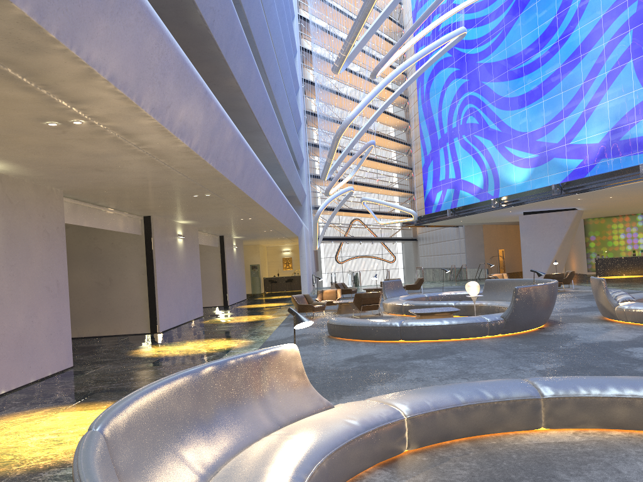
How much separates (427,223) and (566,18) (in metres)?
16.5

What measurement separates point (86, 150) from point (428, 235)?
50557 millimetres

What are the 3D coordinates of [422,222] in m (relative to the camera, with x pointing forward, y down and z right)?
(38.87, -2.62, 7.04)

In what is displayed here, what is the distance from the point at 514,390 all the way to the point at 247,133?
17270 millimetres

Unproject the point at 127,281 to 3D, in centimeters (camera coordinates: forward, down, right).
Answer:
(1625, 63, -566)

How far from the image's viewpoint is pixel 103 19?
4599mm

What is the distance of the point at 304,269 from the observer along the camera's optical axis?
106 feet

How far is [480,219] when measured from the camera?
38.5 meters

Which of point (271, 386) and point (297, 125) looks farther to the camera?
point (297, 125)

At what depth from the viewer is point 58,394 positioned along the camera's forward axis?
8.27 m

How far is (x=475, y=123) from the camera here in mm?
34580

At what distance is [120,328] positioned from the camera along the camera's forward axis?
53.3ft

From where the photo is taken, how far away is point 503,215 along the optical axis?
35711 mm

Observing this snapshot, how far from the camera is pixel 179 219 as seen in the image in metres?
18.0

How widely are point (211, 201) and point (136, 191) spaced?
2.57 m

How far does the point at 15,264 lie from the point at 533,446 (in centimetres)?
818

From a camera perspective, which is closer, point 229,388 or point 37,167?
point 229,388

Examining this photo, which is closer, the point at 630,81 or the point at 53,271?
the point at 53,271

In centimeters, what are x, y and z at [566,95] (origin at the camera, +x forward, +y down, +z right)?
(2685, -793, 1183)

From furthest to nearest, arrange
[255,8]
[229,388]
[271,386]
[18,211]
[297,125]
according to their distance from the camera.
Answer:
[297,125] → [255,8] → [18,211] → [271,386] → [229,388]

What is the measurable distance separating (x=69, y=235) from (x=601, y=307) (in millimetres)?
14363

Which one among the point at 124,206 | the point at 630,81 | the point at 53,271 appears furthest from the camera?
the point at 630,81

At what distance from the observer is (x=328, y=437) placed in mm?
4075
